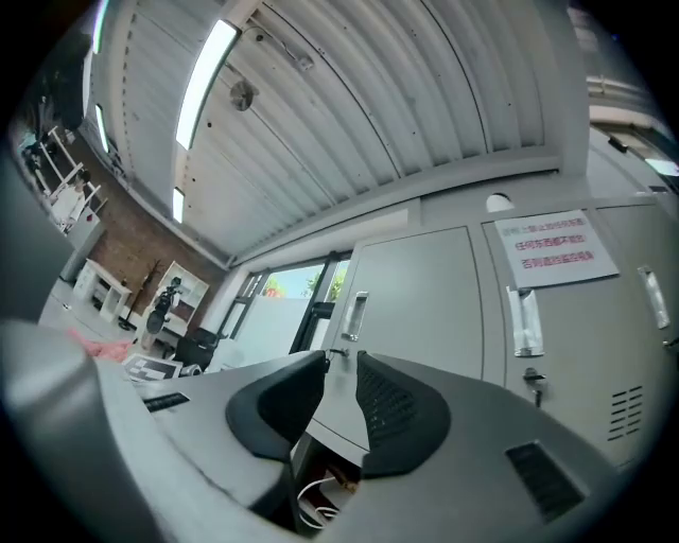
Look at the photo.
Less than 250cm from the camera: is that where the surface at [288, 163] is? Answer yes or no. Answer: yes
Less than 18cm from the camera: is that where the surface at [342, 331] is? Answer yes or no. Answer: no
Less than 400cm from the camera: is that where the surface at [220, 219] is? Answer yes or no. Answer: yes
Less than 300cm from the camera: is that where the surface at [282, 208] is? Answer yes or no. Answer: yes
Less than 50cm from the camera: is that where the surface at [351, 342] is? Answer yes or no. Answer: yes
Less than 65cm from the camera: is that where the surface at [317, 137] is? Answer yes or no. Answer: no
